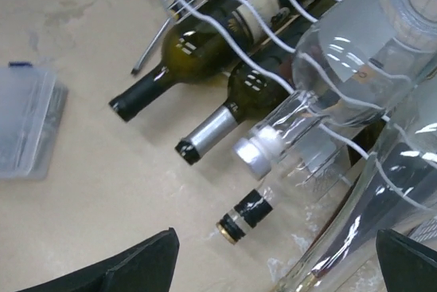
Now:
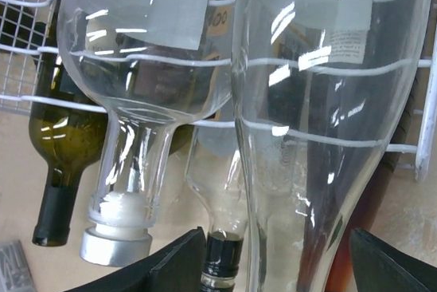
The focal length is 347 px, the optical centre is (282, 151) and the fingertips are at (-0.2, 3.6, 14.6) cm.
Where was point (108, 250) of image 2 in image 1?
[255, 158]
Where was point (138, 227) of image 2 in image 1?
[272, 155]
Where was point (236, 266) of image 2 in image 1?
[258, 221]
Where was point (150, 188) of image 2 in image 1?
[288, 142]
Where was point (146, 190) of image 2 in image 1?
[285, 140]
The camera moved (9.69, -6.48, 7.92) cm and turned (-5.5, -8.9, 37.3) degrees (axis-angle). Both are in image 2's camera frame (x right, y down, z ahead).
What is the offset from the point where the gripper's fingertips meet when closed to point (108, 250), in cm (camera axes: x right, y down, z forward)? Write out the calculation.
Match in image 1: (255, 158)
Lens distortion: small
Without the rotation = (255, 158) rotated by (5.5, 8.9, -37.3) degrees = (305, 125)
Shift in x = 305 − 108 = 197 px
Pixels from centre = 305 − 282 = 23 px
Depth = (focal length × move right − pixels from centre × move ahead) ÷ shift = (347 × 9.69 − 23 × 7.92) ÷ 197 = (3362.43 − 182.16) ÷ 197 = 3180.27 ÷ 197 = 16.1 cm
Right of the camera = (x − centre x) × depth ÷ focal length = (108 − 282) × 16.1 ÷ 347 = -8.1 cm
Down from the camera = (y − centre y) × depth ÷ focal length = (250 − 151) × 16.1 ÷ 347 = 4.6 cm
From the fingertips = (right, down, depth) − fingertips = (-8.1, 4.6, 16.1) − (-0.2, 3.6, 14.6) = (-7.9, 1.0, 1.5) cm
Between the fingers? no
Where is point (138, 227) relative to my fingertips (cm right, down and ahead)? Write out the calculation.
Match in image 1: (272, 155)
Lens distortion: small
Without the rotation = (272, 155) rotated by (5.5, 8.9, -37.3) degrees = (316, 112)
Shift in x = 316 − 138 = 178 px
Pixels from centre = 316 − 282 = 34 px
Depth = (focal length × move right − pixels from centre × move ahead) ÷ shift = (347 × 9.69 − 34 × 7.92) ÷ 178 = (3362.43 − 269.28) ÷ 178 = 3093.15 ÷ 178 = 17.4 cm
Right of the camera = (x − centre x) × depth ÷ focal length = (138 − 282) × 17.4 ÷ 347 = -7.2 cm
Down from the camera = (y − centre y) × depth ÷ focal length = (227 − 151) × 17.4 ÷ 347 = 3.8 cm
From the fingertips = (right, down, depth) − fingertips = (-7.2, 3.8, 17.4) − (-0.2, 3.6, 14.6) = (-7.0, 0.2, 2.8) cm
Between the fingers? no
